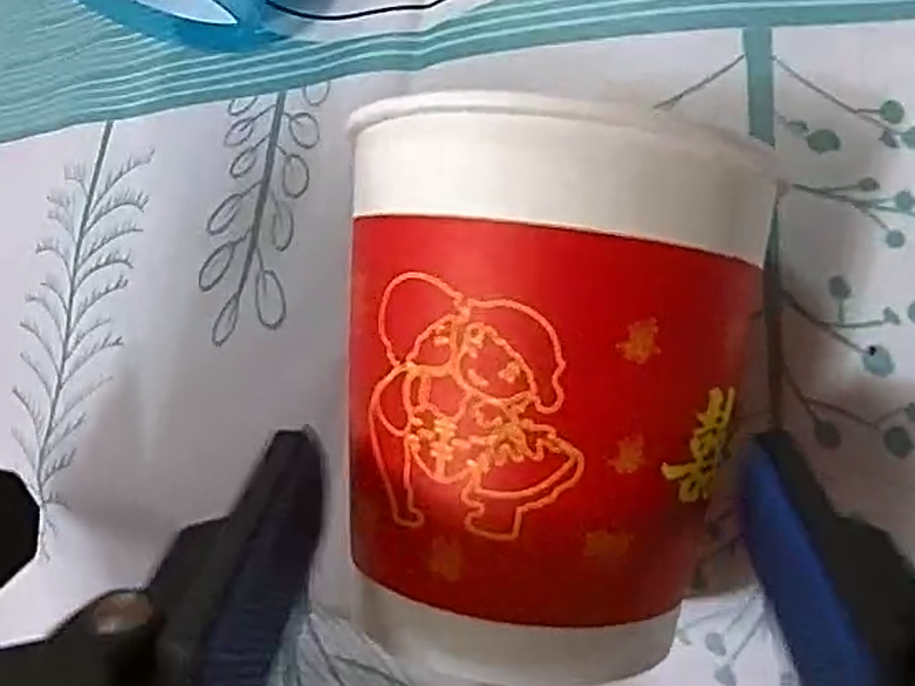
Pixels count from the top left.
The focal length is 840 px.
In reality, the red paper cup is 5.2cm wide.
